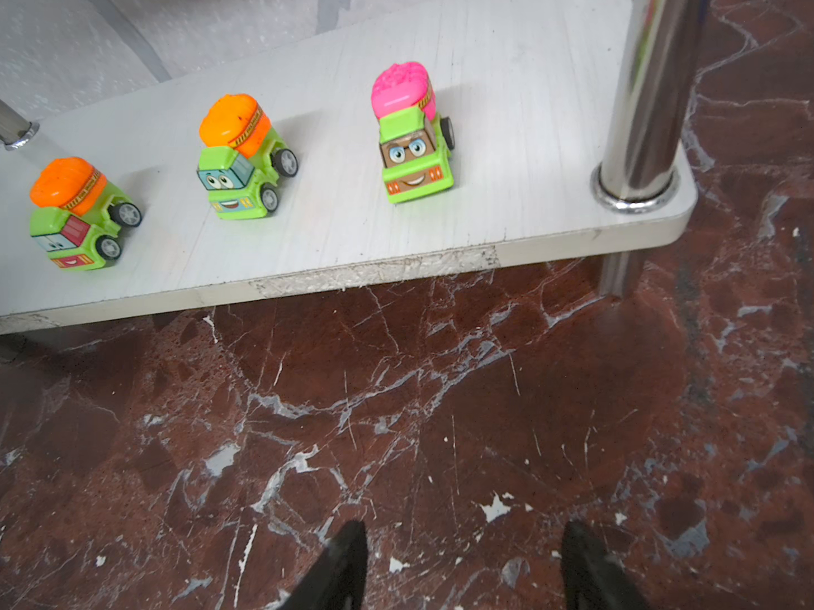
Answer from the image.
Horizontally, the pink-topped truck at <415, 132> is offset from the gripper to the left.
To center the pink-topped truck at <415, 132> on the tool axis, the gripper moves 1.5 cm left and 8.3 cm up.
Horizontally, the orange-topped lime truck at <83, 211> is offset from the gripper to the left.
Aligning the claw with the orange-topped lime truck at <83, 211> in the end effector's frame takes 19.1 cm left and 4.8 cm up.
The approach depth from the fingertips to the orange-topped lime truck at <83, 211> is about 13.9 cm.
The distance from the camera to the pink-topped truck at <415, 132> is 14.7 cm.
